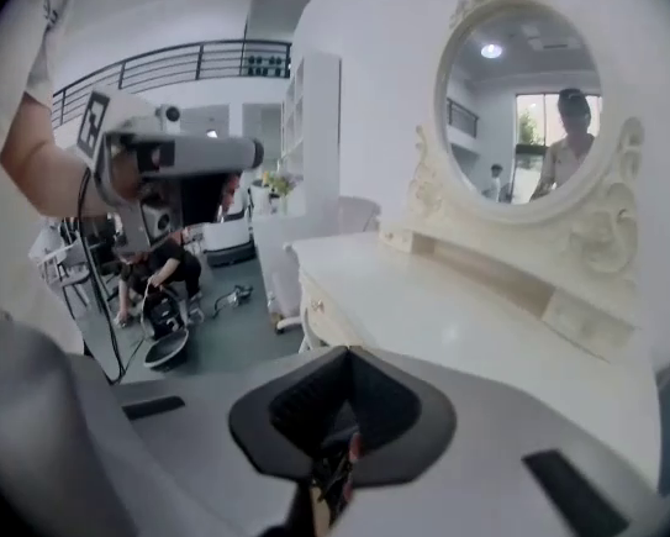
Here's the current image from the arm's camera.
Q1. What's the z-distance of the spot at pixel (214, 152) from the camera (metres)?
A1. 0.102 m

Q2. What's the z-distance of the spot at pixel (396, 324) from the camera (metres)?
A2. 0.304 m

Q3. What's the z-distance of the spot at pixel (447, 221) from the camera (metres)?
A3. 0.515 m

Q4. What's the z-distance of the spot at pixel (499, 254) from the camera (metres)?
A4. 0.336 m

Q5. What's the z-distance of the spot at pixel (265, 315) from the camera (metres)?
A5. 1.380 m

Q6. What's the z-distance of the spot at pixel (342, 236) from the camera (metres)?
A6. 0.766 m

